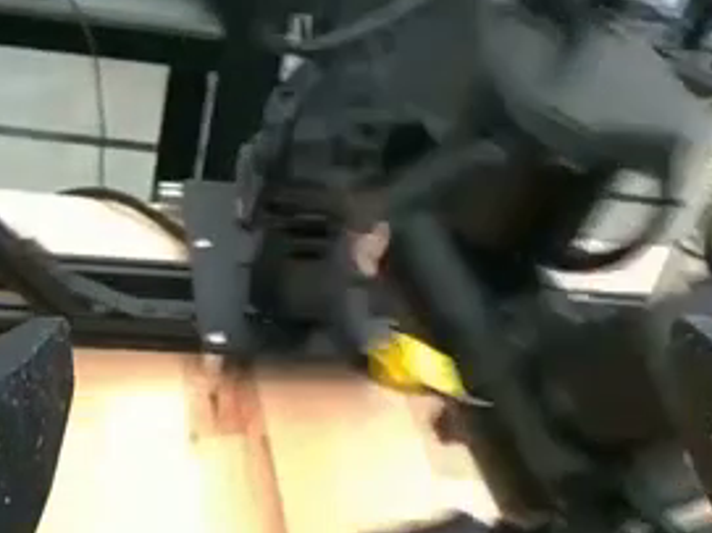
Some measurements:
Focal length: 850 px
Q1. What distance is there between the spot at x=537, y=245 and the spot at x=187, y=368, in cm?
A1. about 29.9 cm

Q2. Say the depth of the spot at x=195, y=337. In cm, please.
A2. about 52.5 cm

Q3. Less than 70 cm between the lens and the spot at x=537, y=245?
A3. yes

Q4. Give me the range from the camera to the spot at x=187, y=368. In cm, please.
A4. about 51.7 cm

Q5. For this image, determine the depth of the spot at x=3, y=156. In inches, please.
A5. about 89.1 in

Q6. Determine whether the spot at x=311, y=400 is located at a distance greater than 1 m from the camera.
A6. no

